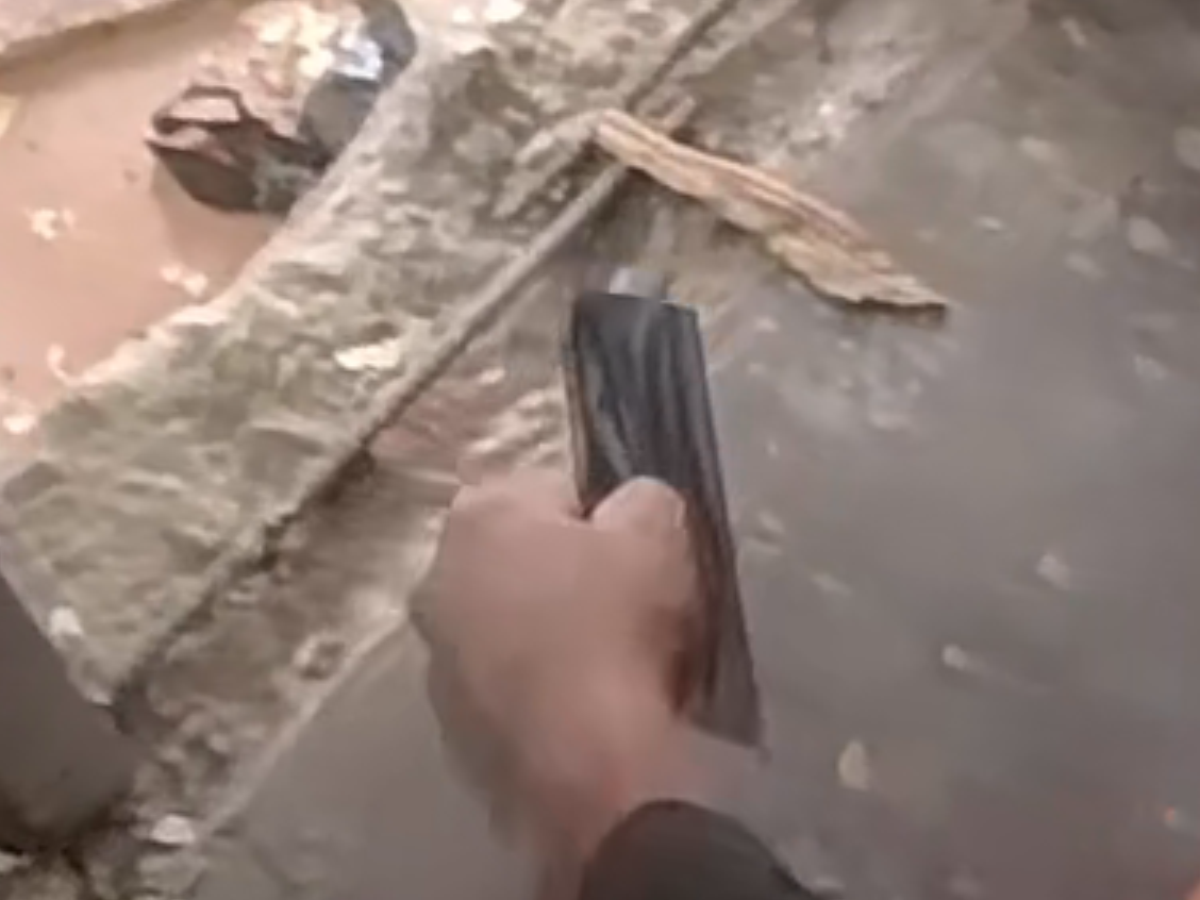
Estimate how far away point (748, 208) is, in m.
0.792
